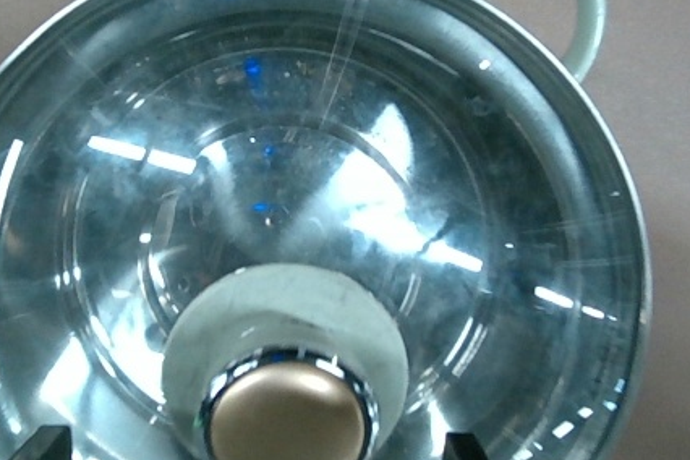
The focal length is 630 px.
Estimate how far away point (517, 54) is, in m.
0.193
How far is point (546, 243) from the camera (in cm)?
22.8
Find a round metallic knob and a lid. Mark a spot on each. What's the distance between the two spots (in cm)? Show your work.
Round metallic knob: pixel (287, 434), depth ≈ 14.7 cm
Lid: pixel (237, 107), depth ≈ 24.8 cm
Offset in the image plane ≈ 9.8 cm
Depth offset = 24.8 - 14.7 = 10.1 cm
Straight-line distance = √(offset in the image plane² + depth offset²) = √(9.8² + 10.1²) = 14.1 cm
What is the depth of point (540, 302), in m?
0.237
